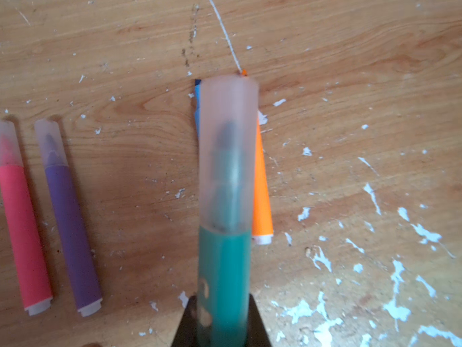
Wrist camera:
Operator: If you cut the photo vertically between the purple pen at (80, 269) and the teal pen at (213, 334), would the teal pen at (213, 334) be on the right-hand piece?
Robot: yes
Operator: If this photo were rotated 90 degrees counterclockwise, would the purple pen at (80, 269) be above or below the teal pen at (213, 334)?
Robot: below
